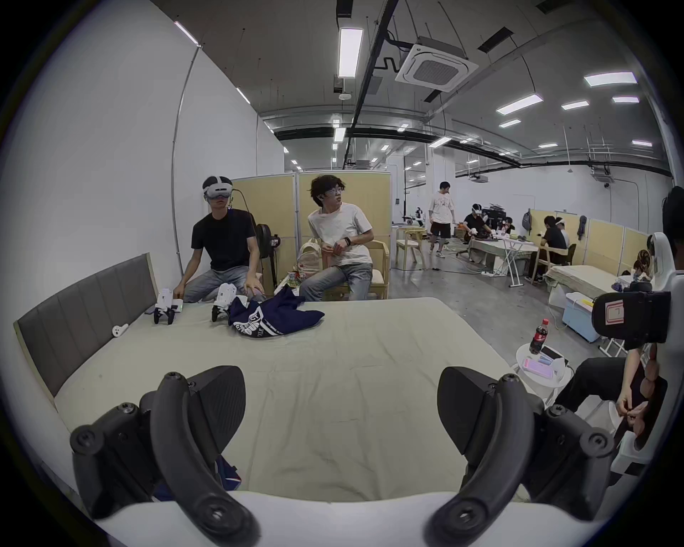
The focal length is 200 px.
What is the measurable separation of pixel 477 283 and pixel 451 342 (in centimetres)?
257.9

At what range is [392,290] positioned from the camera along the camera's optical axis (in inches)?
102.99

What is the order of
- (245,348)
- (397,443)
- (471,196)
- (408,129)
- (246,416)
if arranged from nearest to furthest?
(397,443), (246,416), (245,348), (408,129), (471,196)

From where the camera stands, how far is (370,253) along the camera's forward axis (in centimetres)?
185.4

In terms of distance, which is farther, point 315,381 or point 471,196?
point 471,196

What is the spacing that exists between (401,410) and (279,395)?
36.3 cm

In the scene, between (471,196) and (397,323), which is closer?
(397,323)

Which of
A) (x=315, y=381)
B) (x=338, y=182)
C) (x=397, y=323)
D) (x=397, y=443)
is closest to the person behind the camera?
(x=397, y=443)

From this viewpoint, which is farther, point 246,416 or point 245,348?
point 245,348

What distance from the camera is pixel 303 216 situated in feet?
6.699

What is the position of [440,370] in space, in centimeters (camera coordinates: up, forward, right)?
(-33.5, 60.4, 34.5)

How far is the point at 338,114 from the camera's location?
520.5 centimetres

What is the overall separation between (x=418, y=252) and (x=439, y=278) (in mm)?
1228

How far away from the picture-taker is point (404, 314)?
101.3 cm

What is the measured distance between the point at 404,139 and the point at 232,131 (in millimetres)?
5686

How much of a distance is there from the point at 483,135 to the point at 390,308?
9129 millimetres

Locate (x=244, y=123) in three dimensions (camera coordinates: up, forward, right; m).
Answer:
(2.540, 2.512, -1.625)

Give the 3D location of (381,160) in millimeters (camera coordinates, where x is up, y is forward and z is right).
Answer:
(4186, 6589, 1445)

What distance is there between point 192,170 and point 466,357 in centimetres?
257.4

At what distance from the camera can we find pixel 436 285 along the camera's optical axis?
2.705 m

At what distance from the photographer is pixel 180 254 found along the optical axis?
4.820 ft

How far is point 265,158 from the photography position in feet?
12.354

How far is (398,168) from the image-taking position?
6.714 m
